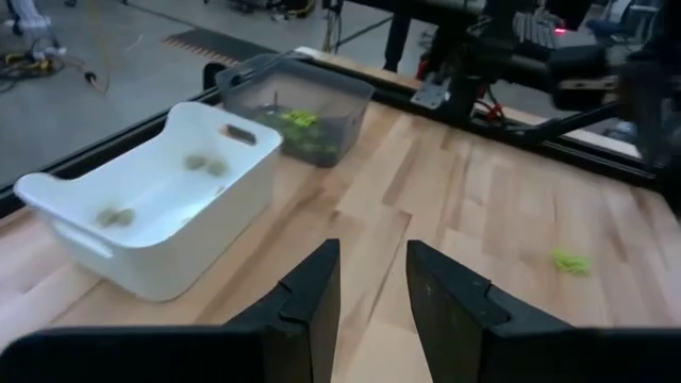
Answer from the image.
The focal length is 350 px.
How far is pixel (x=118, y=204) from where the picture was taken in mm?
356
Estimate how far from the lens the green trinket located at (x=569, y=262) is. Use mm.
399
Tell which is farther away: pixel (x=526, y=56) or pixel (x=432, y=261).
pixel (x=526, y=56)
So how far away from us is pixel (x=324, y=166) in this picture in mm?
479
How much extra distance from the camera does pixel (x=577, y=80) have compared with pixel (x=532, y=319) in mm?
228
